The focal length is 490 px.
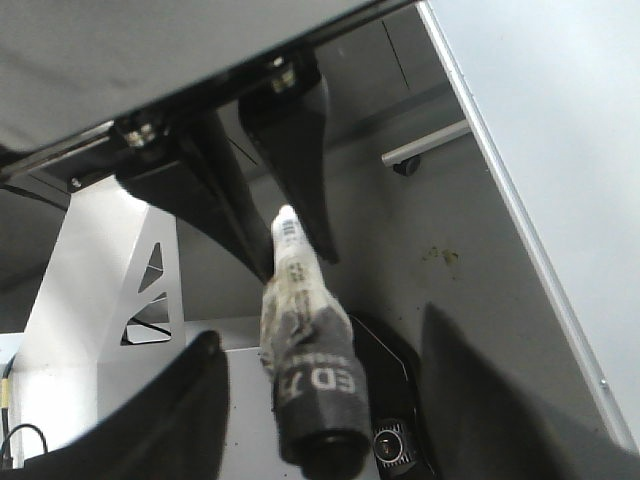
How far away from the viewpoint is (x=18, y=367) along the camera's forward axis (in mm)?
530

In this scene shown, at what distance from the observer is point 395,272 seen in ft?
3.84

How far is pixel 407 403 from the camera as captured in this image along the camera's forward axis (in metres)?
0.94

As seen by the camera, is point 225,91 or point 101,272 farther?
point 101,272

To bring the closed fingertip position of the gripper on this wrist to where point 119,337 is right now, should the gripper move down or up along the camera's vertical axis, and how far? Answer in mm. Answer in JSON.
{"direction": "down", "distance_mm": 76}

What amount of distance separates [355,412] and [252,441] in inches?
22.65

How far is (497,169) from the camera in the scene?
0.41m

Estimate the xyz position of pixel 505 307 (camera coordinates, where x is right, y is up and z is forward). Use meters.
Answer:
(0.392, -0.164, 1.030)

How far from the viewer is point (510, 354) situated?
99.4 cm

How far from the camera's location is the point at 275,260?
172 millimetres

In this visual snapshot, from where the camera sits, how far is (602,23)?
0.933 feet

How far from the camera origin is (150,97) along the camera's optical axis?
3.46 inches

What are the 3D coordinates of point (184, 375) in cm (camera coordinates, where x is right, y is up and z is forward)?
(-2.4, -2.7, 8.9)

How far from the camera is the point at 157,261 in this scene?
0.48 metres

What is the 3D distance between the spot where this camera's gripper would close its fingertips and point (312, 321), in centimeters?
1.2

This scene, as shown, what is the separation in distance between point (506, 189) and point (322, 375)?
340mm

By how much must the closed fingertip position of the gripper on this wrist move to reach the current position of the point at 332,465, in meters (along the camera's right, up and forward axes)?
(0.000, -0.014, -0.020)

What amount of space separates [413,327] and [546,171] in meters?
0.80

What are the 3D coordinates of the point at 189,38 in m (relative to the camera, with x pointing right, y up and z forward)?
(-0.020, 0.031, 0.080)

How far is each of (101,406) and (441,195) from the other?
36.03 inches

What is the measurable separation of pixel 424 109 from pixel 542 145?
944 mm

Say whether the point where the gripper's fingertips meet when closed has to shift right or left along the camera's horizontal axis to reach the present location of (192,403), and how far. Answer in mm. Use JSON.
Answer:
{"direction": "left", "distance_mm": 24}

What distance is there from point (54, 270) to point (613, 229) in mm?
519

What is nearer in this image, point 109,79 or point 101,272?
point 109,79

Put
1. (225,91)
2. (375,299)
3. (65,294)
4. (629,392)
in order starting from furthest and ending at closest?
1. (375,299)
2. (65,294)
3. (629,392)
4. (225,91)

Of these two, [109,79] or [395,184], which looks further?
[395,184]

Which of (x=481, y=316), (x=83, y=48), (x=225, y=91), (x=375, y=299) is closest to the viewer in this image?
(x=83, y=48)
